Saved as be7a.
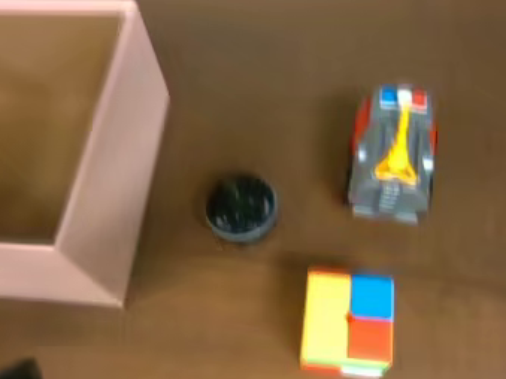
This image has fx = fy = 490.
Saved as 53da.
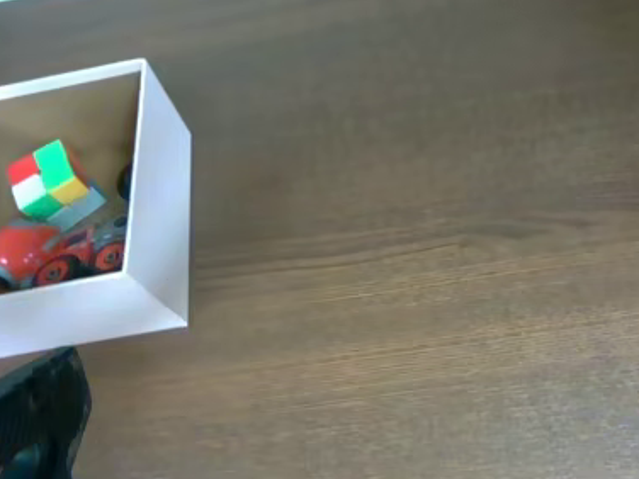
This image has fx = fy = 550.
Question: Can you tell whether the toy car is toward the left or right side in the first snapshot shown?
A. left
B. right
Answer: B. right

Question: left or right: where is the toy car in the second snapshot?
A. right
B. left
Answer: B. left

